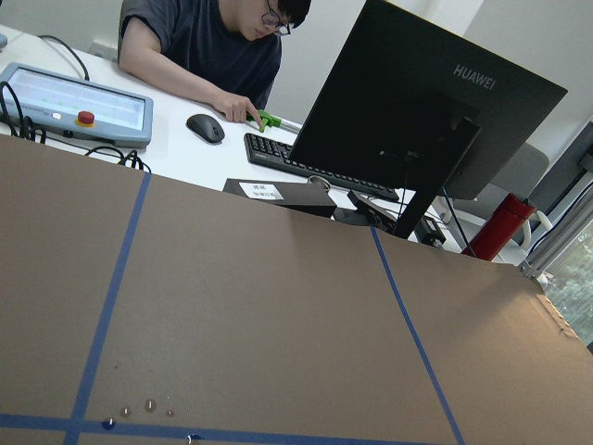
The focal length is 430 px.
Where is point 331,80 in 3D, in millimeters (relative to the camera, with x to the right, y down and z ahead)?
(58, -236, 717)

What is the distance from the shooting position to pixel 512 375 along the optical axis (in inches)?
24.26

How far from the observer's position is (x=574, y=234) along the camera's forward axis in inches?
32.67

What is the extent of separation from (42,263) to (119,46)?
0.88m

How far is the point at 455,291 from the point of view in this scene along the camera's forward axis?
0.74 m

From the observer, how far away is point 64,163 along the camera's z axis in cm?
58.9

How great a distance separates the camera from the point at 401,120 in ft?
2.66

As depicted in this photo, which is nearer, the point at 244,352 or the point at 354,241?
the point at 244,352

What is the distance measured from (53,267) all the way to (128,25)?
2.954 feet

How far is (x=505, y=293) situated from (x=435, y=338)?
274 mm

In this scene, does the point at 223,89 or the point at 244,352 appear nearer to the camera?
the point at 244,352

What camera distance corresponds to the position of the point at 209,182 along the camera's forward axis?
2.925 feet

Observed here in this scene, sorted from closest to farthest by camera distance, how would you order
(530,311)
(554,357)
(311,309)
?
(311,309), (554,357), (530,311)

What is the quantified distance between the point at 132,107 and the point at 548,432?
96.4cm

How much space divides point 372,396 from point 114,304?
0.30 meters

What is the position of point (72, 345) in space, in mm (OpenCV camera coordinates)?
(-205, 114, 391)

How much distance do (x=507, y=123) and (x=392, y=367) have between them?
0.62m

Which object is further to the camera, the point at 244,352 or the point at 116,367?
the point at 244,352

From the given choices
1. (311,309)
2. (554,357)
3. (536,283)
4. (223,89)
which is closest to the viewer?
(311,309)

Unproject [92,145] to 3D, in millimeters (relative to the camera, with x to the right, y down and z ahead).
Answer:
(-393, -146, 820)

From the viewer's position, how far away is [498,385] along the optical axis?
23.08 inches

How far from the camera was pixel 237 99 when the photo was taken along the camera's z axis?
46.04 inches

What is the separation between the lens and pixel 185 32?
119.5cm
